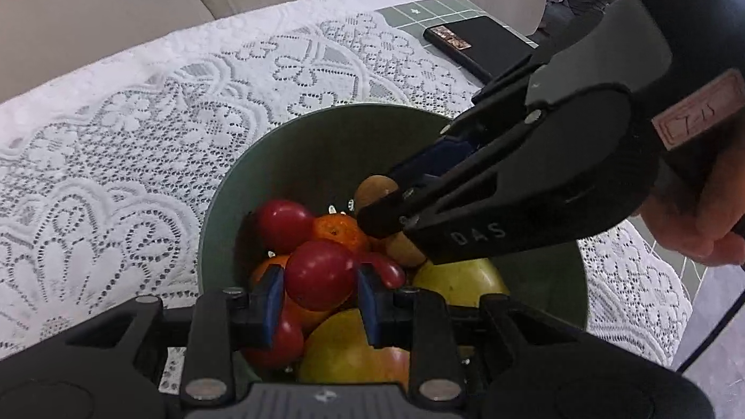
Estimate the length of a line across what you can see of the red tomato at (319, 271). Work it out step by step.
Physical span ≈ 2.8 cm
Edges: (319, 239), (319, 310)
Apparent span = 310 - 239 = 71 px
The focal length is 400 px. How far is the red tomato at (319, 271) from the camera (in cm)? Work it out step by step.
Distance from the camera = focal length · physical span / apparent span = 400 · 2.8 / 71 = 15.8 cm
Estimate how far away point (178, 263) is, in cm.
24.5
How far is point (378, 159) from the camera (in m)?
0.260
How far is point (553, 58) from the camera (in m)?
0.136
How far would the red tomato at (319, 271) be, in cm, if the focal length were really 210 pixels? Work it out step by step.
Distance from the camera = focal length · physical span / apparent span = 210 · 2.8 / 71 = 8.3 cm
